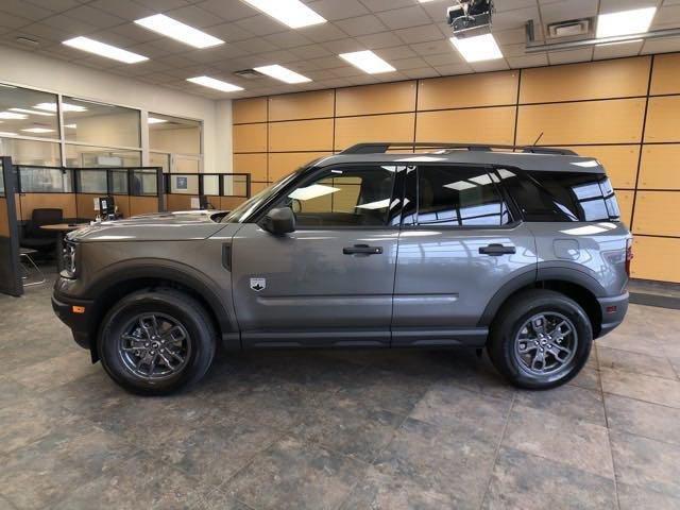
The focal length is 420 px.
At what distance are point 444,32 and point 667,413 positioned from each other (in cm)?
507

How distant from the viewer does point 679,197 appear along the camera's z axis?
6191 millimetres

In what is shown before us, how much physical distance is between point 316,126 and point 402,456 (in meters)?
7.94

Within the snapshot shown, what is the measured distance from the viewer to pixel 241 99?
33.3ft

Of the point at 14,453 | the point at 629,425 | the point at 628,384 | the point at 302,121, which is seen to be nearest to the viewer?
the point at 14,453

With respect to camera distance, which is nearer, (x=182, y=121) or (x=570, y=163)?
(x=570, y=163)

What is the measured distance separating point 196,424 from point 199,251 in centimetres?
98

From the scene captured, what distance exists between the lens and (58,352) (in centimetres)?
331

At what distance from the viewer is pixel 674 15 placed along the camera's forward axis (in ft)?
16.1

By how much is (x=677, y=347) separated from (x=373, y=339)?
3.03 m

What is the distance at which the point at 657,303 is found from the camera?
17.8ft

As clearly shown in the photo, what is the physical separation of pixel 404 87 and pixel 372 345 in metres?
6.65

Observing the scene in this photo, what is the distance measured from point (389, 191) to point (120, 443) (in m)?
2.05

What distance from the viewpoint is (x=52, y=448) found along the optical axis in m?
2.10

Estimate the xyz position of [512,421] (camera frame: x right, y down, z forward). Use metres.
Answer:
(1.01, 0.97, 2.47)

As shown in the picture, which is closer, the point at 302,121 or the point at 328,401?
the point at 328,401

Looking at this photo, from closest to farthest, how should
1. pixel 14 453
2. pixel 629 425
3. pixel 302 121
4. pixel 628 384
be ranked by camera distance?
pixel 14 453 < pixel 629 425 < pixel 628 384 < pixel 302 121

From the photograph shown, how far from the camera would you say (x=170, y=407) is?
2.52 m

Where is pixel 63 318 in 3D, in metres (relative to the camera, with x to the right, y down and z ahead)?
(-1.68, 0.38, 2.57)

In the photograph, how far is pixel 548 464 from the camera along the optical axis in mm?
2068

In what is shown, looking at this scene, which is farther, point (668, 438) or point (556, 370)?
point (556, 370)

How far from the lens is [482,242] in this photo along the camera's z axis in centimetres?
263

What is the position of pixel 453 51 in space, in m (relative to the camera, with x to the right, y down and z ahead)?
(1.72, -3.09, 6.41)
